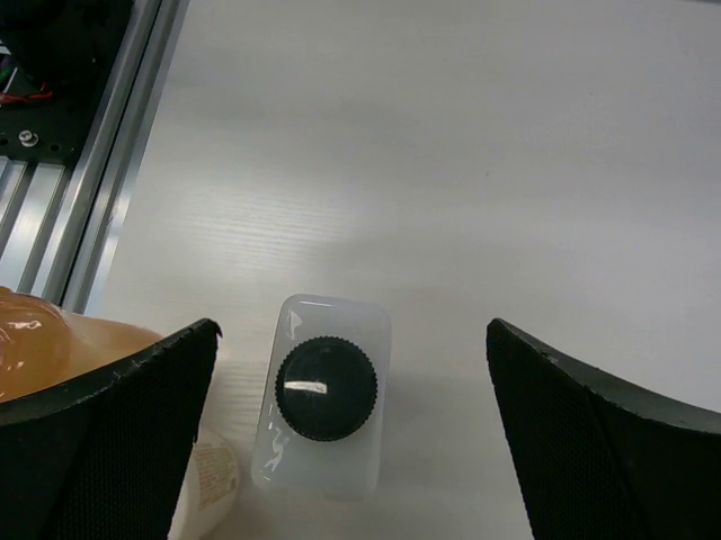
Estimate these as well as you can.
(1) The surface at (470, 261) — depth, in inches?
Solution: 14.3 inches
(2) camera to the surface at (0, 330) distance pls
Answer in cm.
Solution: 14.9 centimetres
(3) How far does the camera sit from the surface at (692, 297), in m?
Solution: 0.370 metres
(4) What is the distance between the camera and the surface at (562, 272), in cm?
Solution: 36.7 centimetres
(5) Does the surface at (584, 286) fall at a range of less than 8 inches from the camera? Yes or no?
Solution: No
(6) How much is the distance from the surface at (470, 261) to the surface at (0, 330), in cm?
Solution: 30.4 centimetres
